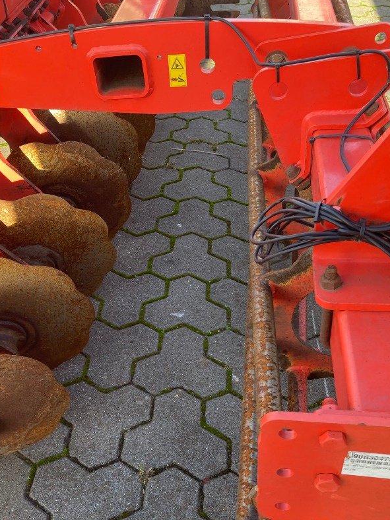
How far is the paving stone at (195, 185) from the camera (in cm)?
341.6
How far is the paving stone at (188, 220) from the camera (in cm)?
316.8
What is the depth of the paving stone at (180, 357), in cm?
241.0
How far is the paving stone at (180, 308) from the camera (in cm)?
266.6
